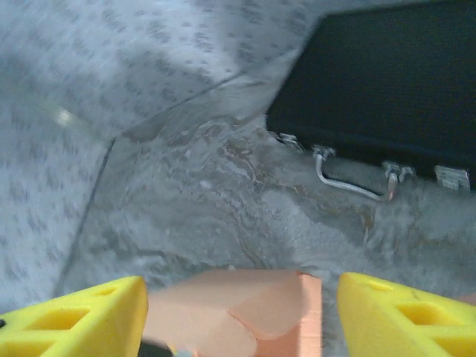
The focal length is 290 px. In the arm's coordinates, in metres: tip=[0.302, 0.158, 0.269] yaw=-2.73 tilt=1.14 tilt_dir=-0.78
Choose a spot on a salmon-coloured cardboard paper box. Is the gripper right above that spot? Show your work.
Salmon-coloured cardboard paper box: at (222, 312)
Where the gripper would land: (417, 332)
Gap right in the image ≈ -0.097 m
Gap up in the image ≈ 0.011 m
Image right, in the arm's axes = (cos(yaw), sin(yaw)) = (cos(-2.73), sin(-2.73)) = (-0.916, -0.400)
Image up, in the arm's axes = (-sin(yaw), cos(yaw)) = (0.400, -0.916)
Move = gap right × image right + gap up × image up = -0.097 × (-0.916, -0.400) + 0.011 × (0.400, -0.916) = (0.093, 0.029) m
Target = tip + move = (0.302, 0.158) + (0.093, 0.029) = (0.395, 0.187) m
Distance to move = √(0.093² + 0.029²) = 0.097 m
Lined up (within 0.02 m)? 0.097 ≥ 0.02, so no
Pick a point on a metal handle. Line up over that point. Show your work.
Metal handle: at (396, 174)
Where the gripper would land: (417, 332)
Gap right in the image ≈ 0.030 m (measured parallel to the ground, though from here the point appears left of the landing spot)
Gap up in the image ≈ 0.145 m
Image right, in the arm's axes = (cos(yaw), sin(yaw)) = (cos(-2.73), sin(-2.73)) = (-0.916, -0.400)
Image up, in the arm's axes = (-sin(yaw), cos(yaw)) = (0.400, -0.916)
Move = gap right × image right + gap up × image up = 0.030 × (-0.916, -0.400) + 0.145 × (0.400, -0.916) = (0.031, -0.145) m
Target = tip + move = (0.302, 0.158) + (0.031, -0.145) = (0.333, 0.013) m
Distance to move = √(0.031² + (-0.145)²) = 0.148 m
Lined up already (within 0.02 m)? 0.148 ≥ 0.02, so no
